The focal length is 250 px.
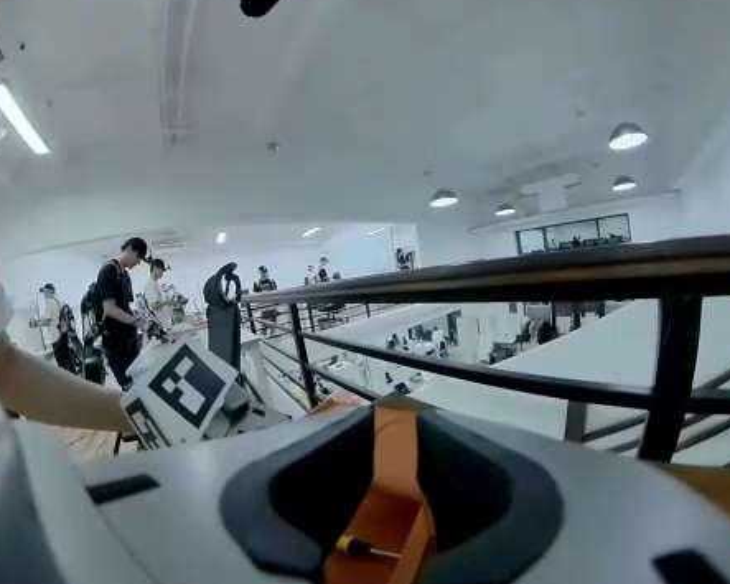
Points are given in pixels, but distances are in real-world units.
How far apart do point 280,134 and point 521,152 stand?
3.82m

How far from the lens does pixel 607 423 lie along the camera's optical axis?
1225 mm

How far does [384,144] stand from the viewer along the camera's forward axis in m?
3.35

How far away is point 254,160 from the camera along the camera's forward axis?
3.26 metres

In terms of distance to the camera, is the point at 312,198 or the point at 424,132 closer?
the point at 424,132

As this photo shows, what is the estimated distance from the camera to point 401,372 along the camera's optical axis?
439.9 cm

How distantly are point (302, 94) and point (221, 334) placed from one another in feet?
8.99

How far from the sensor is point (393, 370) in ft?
14.45

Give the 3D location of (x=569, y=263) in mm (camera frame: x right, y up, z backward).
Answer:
(280, 40, -273)

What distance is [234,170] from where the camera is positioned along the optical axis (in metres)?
3.35

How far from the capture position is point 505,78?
2030 millimetres

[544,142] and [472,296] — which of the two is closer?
[472,296]

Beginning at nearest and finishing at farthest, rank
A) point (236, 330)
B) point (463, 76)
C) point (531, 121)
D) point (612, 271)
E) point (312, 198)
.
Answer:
point (612, 271), point (236, 330), point (463, 76), point (531, 121), point (312, 198)

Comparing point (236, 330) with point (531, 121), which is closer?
point (236, 330)

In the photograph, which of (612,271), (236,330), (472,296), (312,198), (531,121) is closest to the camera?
(612,271)

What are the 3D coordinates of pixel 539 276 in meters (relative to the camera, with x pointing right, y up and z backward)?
(0.255, 0.023, -0.310)

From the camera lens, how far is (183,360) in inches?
7.31

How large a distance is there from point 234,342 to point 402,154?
3.79 meters

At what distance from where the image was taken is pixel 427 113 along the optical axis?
9.026ft

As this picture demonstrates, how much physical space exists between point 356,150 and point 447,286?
366.4 cm

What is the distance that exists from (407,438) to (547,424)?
1.71 m

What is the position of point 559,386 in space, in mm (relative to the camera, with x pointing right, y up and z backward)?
(320, -163, -325)

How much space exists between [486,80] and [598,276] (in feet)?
10.62
